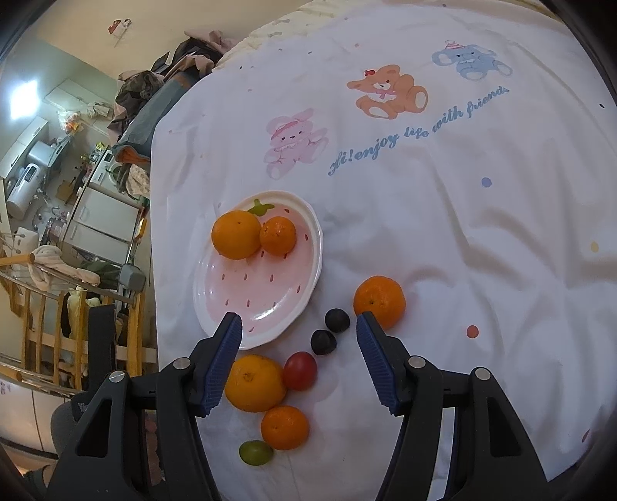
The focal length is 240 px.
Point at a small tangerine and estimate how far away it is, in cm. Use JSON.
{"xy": [278, 236], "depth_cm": 25.7}
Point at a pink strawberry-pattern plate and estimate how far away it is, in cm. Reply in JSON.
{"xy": [309, 278], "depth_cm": 23.5}
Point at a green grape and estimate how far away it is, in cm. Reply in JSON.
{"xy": [255, 453], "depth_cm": 17.1}
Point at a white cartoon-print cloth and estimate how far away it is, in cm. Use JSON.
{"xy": [424, 174], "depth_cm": 20.3}
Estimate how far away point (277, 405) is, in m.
0.196
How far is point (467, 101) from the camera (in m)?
0.183
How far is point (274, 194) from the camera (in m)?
0.292
